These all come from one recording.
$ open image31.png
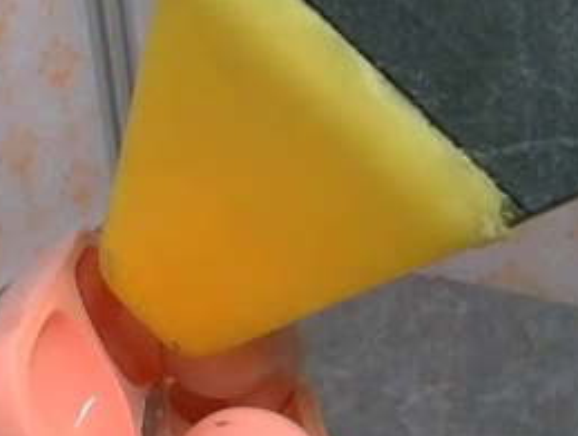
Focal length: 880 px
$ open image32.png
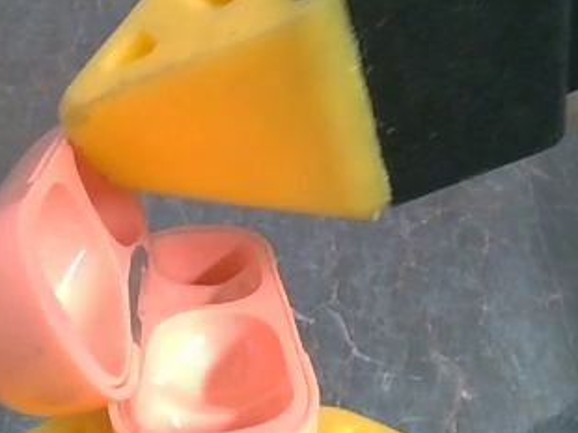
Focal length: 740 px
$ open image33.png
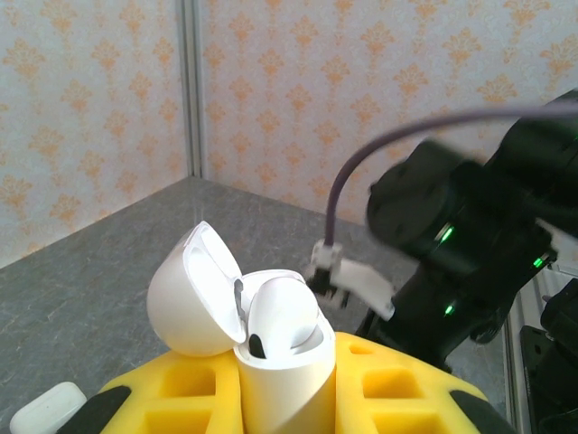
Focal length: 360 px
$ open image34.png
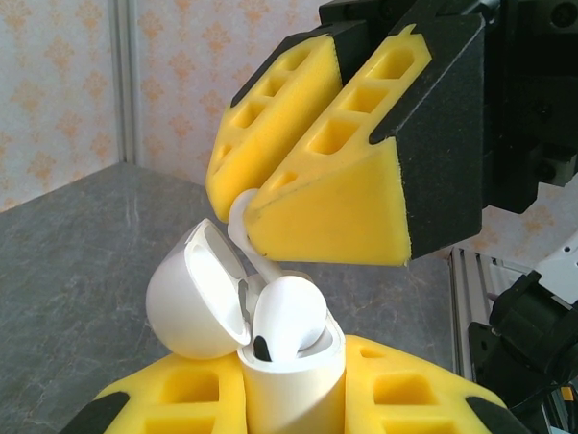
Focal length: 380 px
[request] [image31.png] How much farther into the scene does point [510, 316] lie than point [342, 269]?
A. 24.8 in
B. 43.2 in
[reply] A
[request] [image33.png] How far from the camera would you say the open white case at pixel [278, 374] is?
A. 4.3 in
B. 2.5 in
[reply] B
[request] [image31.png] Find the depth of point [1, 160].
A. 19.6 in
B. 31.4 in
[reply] B
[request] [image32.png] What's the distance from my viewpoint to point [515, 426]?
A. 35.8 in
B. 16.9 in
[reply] B
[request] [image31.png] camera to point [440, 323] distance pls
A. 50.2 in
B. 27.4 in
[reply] B
